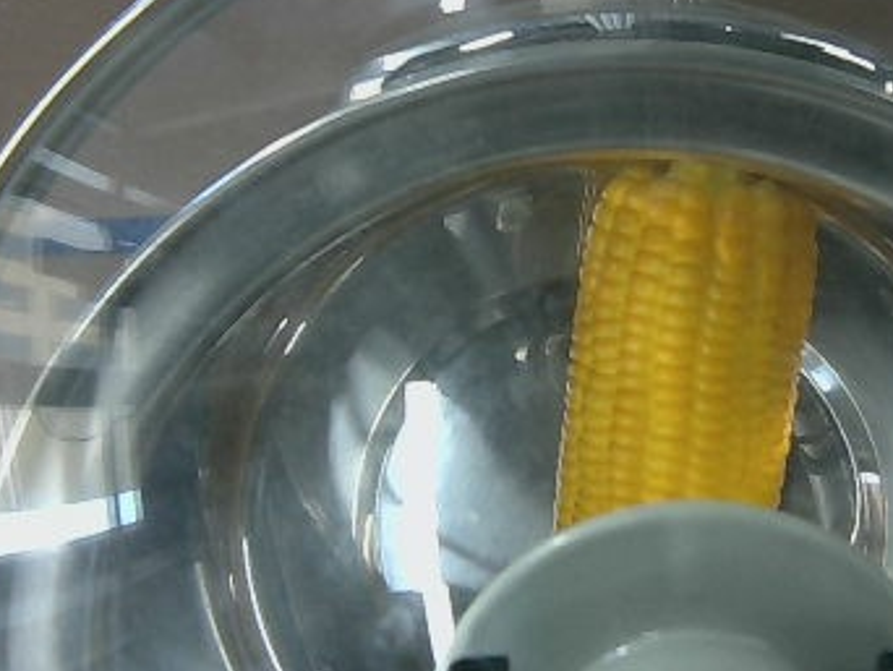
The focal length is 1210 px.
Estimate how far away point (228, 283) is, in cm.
21.0
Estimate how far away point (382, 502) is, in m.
0.282
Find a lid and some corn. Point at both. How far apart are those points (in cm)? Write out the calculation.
Lid: at (225, 419), depth ≈ 23.7 cm
Corn: at (695, 280), depth ≈ 23.5 cm
Offset in the image plane ≈ 9.6 cm
Depth offset = 23.7 - 23.5 = 0.2 cm
Total distance = √(offset in the image plane² + depth offset²) = √(9.6² + 0.2²) = 9.6 cm
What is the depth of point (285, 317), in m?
0.239
